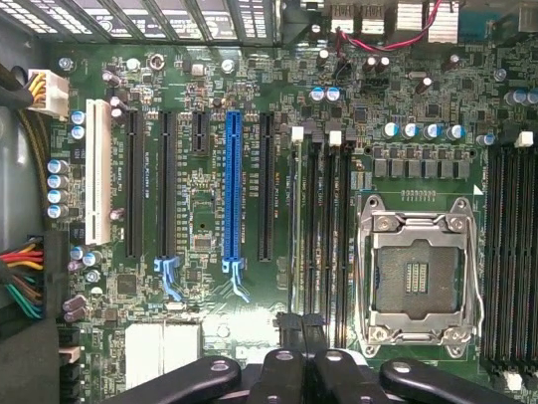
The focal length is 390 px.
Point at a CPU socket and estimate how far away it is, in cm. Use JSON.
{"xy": [417, 279], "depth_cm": 24.5}
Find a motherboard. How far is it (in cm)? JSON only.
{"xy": [247, 186], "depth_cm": 24.5}
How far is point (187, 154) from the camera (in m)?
0.24
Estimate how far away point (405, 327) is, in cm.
24.3
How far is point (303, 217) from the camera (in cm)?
24.5
